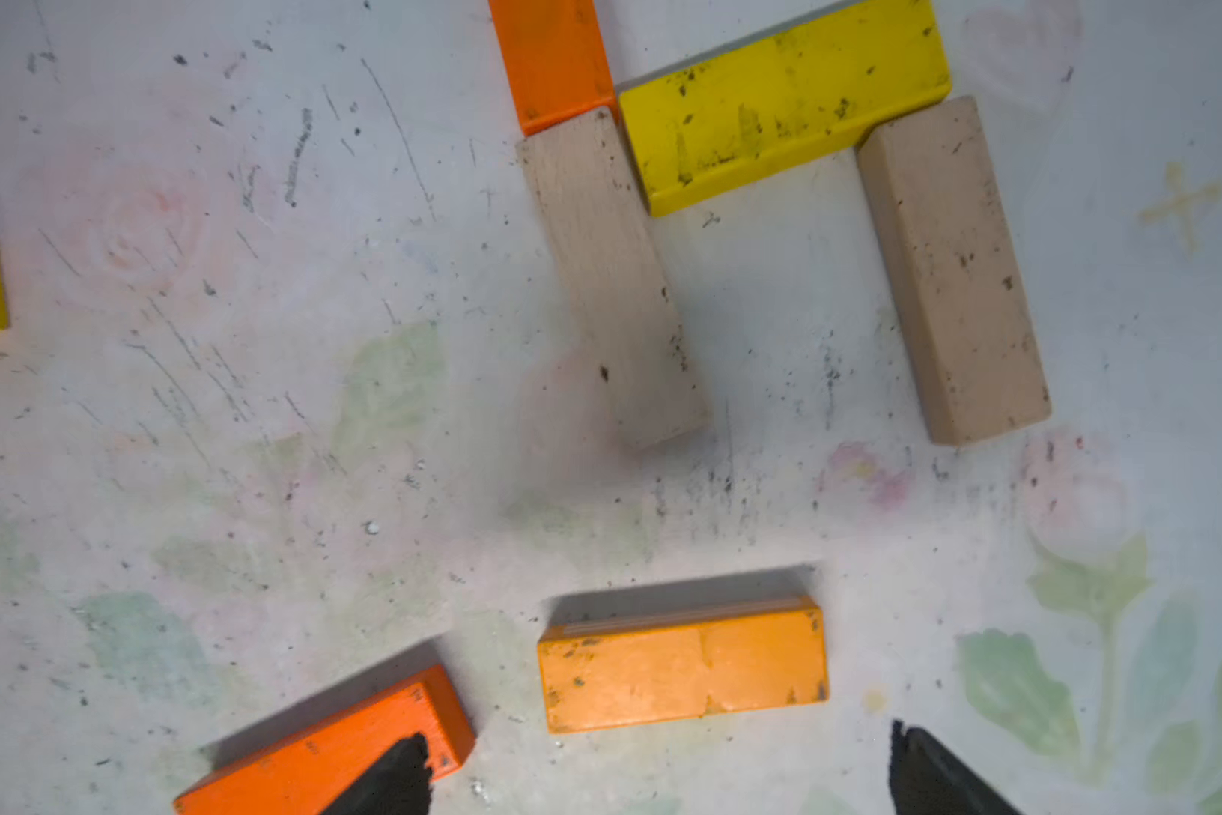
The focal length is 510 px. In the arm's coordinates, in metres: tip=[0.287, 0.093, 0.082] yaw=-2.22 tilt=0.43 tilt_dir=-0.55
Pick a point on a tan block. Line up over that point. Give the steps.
Tan block: pixel (923, 157)
Going straight down, the gripper lands at: (660, 638)
Offset right in the image ≈ 0.074 m
Offset up in the image ≈ 0.131 m
Image right, in the arm's axes = (cos(yaw), sin(yaw)) = (cos(-2.22), sin(-2.22)) = (-0.605, -0.797)
Image up, in the arm's axes = (-sin(yaw), cos(yaw)) = (0.797, -0.605)
Move = offset right × image right + offset up × image up = 0.074 × (-0.605, -0.797) + 0.131 × (0.797, -0.605) = (0.060, -0.138) m
New position = tip + move = (0.287, 0.093) + (0.060, -0.138) = (0.347, -0.045) m
Distance to move = √(0.060² + (-0.138)²) = 0.150 m
Lined up already (within 0.02 m)? 0.150 ≥ 0.02, so no
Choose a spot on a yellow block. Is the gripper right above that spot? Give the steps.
Yellow block: pixel (788, 98)
Going straight down, the gripper lands at: (660, 638)
Offset right in the image ≈ 0.035 m
Offset up in the image ≈ 0.146 m
Image right, in the arm's axes = (cos(yaw), sin(yaw)) = (cos(-2.22), sin(-2.22)) = (-0.605, -0.797)
Image up, in the arm's axes = (-sin(yaw), cos(yaw)) = (0.797, -0.605)
Move = offset right × image right + offset up × image up = 0.035 × (-0.605, -0.797) + 0.146 × (0.797, -0.605) = (0.095, -0.116) m
New position = tip + move = (0.287, 0.093) + (0.095, -0.116) = (0.382, -0.023) m
Distance to move = √(0.095² + (-0.116)²) = 0.150 m
Lined up (within 0.02 m)? 0.150 ≥ 0.02, so no
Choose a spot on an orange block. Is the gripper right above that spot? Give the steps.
Orange block: pixel (249, 807)
Going straight down, the gripper lands at: (660, 638)
Offset right in the image ≈ -0.129 m
Offset up in the image ≈ -0.053 m
Image right, in the arm's axes = (cos(yaw), sin(yaw)) = (cos(-2.22), sin(-2.22)) = (-0.605, -0.797)
Image up, in the arm's axes = (-sin(yaw), cos(yaw)) = (0.797, -0.605)
Move = offset right × image right + offset up × image up = -0.129 × (-0.605, -0.797) + (-0.053) × (0.797, -0.605) = (0.036, 0.135) m
New position = tip + move = (0.287, 0.093) + (0.036, 0.135) = (0.323, 0.228) m
Distance to move = √(0.036² + 0.135²) = 0.140 m
Lined up (within 0.02 m)? 0.140 ≥ 0.02, so no
